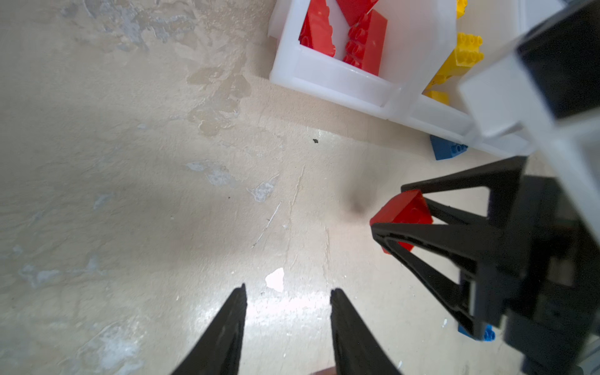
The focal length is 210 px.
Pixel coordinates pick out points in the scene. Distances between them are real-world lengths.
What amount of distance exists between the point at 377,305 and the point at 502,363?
0.241 meters

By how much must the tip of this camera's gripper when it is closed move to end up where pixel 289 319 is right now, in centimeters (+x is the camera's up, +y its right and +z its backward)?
(-5.6, 0.0, -8.1)

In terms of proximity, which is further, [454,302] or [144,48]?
[144,48]

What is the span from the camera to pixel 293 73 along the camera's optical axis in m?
0.156

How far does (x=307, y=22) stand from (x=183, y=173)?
5.94 inches

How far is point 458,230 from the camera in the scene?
12.0 centimetres

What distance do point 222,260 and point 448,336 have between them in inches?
10.88

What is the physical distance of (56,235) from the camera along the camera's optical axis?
12.5 cm

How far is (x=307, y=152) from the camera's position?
0.195 metres

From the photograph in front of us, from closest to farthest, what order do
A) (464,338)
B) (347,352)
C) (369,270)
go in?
(347,352), (369,270), (464,338)

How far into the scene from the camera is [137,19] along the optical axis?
0.151 metres

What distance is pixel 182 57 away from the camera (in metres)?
0.161

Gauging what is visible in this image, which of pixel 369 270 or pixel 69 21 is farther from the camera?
pixel 369 270

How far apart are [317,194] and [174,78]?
0.472 ft

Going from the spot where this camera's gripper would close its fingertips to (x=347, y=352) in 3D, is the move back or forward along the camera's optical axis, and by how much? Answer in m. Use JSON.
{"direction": "back", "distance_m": 0.023}

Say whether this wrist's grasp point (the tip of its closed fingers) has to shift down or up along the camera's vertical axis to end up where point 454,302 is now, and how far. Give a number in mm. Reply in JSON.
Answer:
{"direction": "down", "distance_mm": 20}

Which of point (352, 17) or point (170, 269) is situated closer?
point (170, 269)

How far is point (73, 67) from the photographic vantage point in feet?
0.443

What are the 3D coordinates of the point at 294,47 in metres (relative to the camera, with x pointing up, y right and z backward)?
(0.087, 0.003, -0.145)

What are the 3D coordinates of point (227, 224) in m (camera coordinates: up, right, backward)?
(-0.031, -0.049, -0.163)

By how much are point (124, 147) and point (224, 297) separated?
4.75 inches

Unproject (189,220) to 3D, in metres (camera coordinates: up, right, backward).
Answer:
(-0.026, -0.074, -0.153)

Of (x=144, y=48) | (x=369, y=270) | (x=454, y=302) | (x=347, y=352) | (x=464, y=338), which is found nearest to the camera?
(x=347, y=352)

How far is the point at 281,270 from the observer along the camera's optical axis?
0.176 meters

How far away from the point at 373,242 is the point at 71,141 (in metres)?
0.252

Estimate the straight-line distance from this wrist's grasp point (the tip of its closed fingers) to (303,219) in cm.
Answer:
9.7

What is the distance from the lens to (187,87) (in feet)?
0.526
